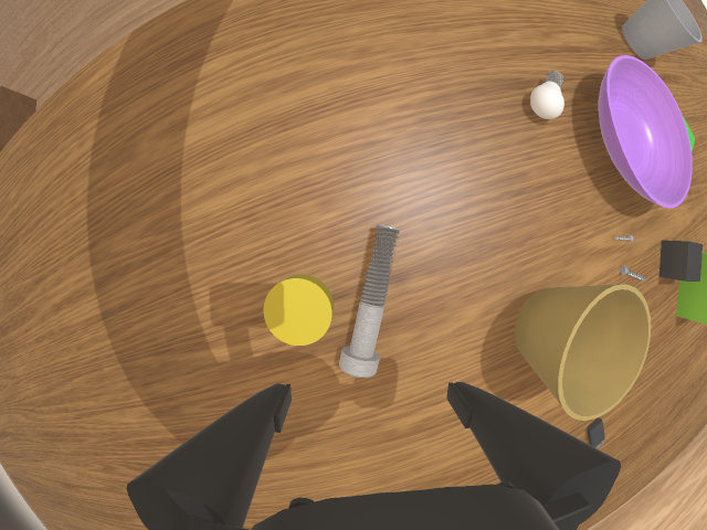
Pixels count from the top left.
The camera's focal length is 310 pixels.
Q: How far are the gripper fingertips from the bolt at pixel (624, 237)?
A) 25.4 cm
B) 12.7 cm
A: A
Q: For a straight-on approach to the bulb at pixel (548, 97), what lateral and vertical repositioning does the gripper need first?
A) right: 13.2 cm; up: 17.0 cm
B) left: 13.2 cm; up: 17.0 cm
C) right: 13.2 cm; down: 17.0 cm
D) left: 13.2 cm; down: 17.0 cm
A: A
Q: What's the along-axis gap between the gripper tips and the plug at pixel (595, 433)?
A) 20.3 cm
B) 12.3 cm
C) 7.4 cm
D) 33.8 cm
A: C
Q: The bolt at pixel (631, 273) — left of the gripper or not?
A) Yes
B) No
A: B
